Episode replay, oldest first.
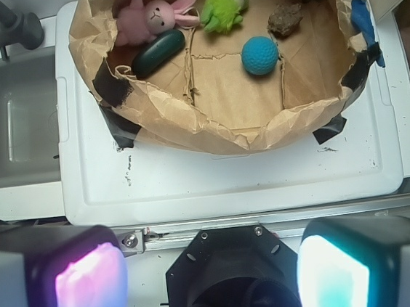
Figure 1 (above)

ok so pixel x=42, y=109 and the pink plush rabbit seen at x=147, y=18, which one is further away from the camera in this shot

pixel x=42, y=109

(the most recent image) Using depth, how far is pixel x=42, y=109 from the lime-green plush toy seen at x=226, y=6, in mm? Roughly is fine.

304

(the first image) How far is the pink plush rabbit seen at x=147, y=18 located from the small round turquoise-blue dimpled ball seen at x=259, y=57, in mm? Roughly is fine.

127

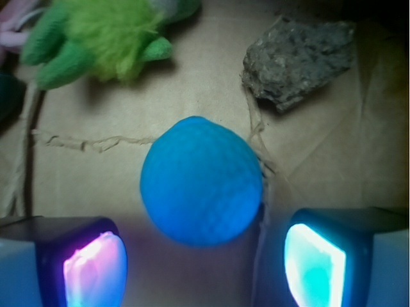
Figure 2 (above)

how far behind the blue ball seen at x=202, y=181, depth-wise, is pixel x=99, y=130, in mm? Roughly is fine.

38

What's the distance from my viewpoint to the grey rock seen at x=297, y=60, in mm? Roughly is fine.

71

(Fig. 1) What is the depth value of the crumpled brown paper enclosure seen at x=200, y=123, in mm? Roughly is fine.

158

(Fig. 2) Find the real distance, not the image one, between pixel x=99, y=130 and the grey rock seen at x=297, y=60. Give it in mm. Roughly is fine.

85

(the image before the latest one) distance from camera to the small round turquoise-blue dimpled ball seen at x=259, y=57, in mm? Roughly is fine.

244

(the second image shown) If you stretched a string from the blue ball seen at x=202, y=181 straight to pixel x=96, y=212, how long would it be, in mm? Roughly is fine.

61

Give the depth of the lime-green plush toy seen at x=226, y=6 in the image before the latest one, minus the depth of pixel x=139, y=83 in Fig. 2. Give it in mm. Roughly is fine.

163

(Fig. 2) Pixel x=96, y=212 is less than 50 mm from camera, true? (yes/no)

No

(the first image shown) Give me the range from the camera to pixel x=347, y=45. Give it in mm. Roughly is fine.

172

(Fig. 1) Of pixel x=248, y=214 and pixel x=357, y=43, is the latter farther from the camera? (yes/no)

No

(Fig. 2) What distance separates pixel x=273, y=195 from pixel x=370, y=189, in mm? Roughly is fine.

46

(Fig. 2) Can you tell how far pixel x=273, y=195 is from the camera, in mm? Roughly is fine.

90

